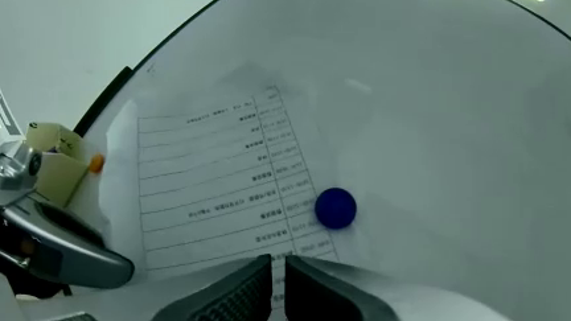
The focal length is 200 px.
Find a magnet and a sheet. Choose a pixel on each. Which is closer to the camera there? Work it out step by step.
Magnet: pixel (335, 208), depth ≈ 13.2 cm
Sheet: pixel (218, 173), depth ≈ 17.3 cm
Compare the depths: 13.2 < 17.3
Closer to the camera: magnet
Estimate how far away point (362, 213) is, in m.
0.13
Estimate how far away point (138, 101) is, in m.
0.28
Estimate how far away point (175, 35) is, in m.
0.36
